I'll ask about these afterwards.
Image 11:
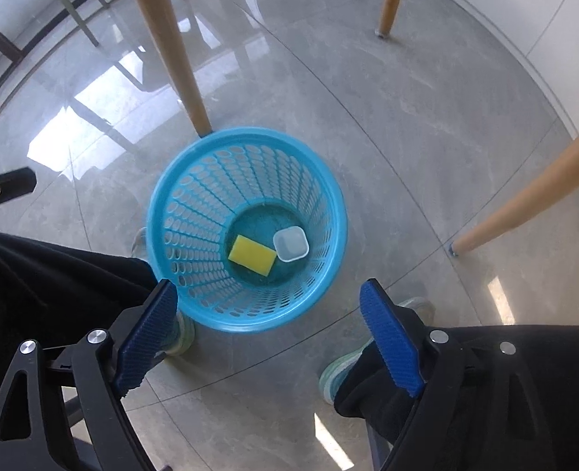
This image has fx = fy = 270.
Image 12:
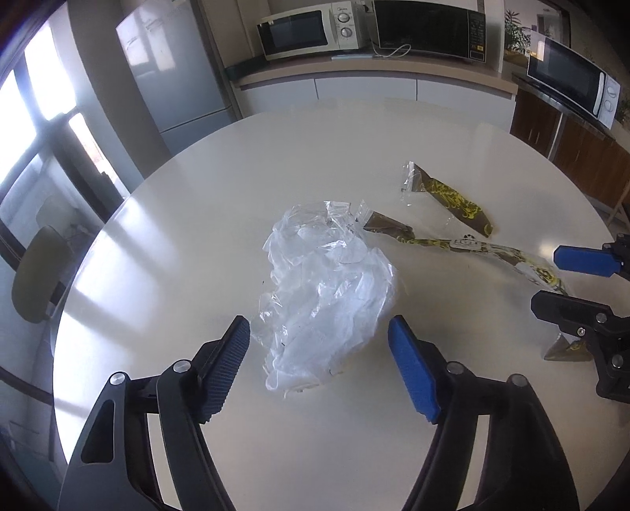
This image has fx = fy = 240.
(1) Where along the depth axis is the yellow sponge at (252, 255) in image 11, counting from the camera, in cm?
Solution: 55.5cm
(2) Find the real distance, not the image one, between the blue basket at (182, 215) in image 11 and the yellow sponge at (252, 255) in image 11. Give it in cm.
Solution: 18.6cm
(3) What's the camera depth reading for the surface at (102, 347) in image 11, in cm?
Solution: 6.2cm
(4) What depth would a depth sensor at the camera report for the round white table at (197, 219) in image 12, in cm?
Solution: 24.4cm
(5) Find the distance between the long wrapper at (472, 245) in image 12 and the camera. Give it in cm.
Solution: 16.1cm
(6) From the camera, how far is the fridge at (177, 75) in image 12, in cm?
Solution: 71.6cm
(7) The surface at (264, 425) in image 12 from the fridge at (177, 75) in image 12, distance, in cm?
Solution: 127.5cm
